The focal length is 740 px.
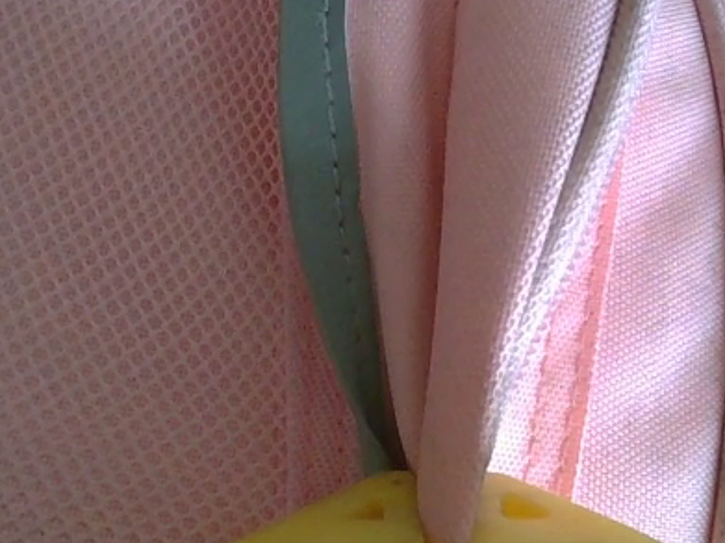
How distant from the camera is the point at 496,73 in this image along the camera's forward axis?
0.282 feet

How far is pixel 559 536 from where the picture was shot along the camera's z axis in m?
0.07

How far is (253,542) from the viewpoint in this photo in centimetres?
7.5

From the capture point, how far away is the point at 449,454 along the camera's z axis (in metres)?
0.08

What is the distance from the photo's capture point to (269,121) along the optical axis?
110 mm

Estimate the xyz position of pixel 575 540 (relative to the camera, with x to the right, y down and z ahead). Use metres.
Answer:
(0.021, 0.027, 0.073)

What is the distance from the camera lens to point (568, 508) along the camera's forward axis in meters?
0.08

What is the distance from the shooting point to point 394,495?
85mm

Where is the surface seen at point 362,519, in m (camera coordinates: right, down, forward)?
(0.000, 0.027, 0.080)

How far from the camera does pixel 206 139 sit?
0.11 meters

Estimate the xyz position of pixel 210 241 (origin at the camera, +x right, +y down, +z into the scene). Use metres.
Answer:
(-0.022, -0.004, 0.109)

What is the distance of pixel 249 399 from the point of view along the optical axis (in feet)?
0.35
